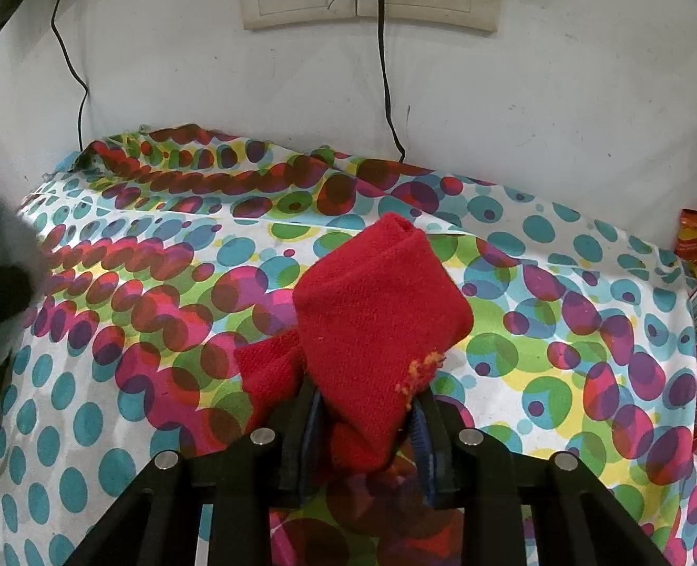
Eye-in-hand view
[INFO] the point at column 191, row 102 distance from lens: 23.5cm
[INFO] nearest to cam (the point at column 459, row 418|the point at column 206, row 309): The point at column 459, row 418
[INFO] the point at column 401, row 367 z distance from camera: 8.9cm
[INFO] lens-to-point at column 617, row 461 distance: 8.8cm
